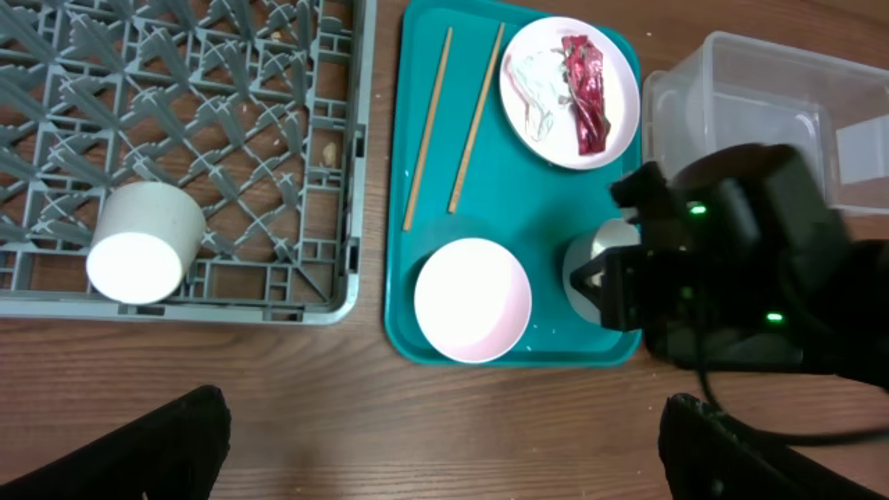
If you guide a person sharing the camera's view toward the cup by clock directions, with 12 straight ahead, is it closer to 3 o'clock or 9 o'clock? -> 9 o'clock
Nudging the cup so it sits further from the image's vertical centre line means moving it which way, right or left? -> left
